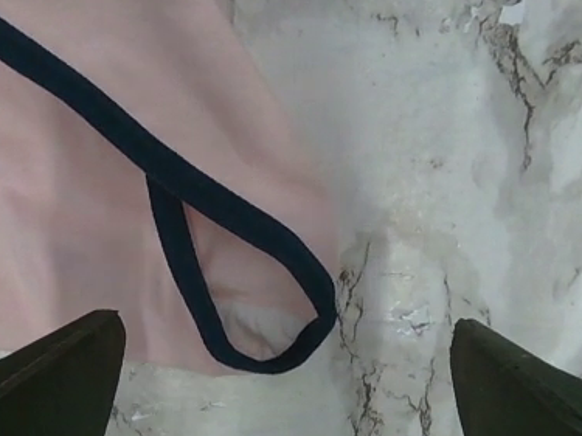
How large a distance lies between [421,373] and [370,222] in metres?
0.055

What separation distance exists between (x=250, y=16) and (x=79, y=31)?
1.79 inches

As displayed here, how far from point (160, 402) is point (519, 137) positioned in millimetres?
138

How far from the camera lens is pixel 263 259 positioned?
0.182 meters

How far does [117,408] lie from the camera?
19.2 cm

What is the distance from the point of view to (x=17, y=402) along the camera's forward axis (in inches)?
3.82

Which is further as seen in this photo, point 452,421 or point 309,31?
point 452,421

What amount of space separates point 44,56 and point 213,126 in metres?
0.048

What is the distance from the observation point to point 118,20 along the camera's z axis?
165 mm

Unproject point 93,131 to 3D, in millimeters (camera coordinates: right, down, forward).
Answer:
(-55, -24, 172)

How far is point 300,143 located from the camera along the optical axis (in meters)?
0.176

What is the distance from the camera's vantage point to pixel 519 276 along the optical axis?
0.191m

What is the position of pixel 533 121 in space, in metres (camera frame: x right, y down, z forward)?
(0.072, -0.028, 0.180)

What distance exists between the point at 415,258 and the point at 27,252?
0.116 meters

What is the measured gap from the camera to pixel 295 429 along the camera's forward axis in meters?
0.198

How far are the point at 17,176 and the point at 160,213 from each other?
0.041m

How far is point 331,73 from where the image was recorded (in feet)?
0.567

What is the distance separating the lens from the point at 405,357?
0.640ft

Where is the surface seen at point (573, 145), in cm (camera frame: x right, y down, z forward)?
(8.5, -2.2, 18.2)

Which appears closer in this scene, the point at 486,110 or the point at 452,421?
the point at 486,110
